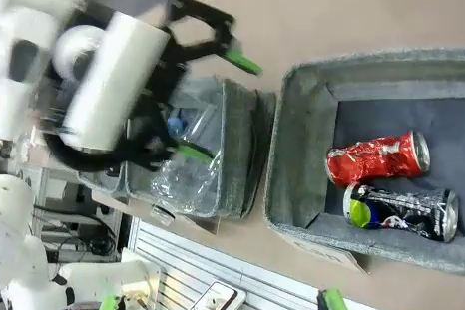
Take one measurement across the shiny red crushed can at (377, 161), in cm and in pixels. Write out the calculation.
Actual span ≈ 4.5 cm
Edge pixels: (373, 139), (381, 177)
Span in pixels = √((381 − 373)² + (177 − 139)²) = 39 px
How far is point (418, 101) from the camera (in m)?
0.384
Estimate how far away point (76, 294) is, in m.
0.883
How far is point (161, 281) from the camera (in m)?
0.984
